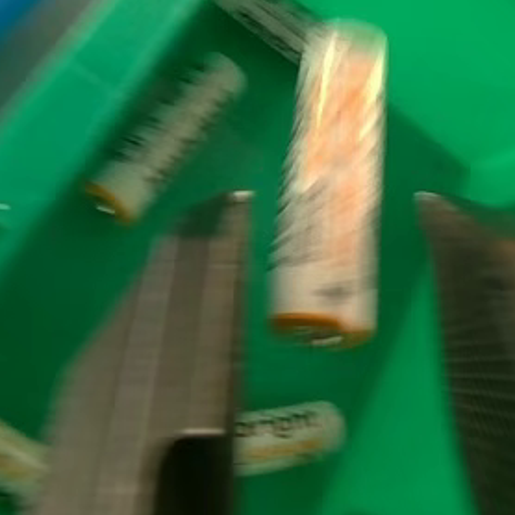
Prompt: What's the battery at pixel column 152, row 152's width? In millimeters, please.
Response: 13

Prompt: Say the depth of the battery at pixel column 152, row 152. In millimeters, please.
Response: 171

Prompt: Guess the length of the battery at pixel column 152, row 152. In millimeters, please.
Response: 50

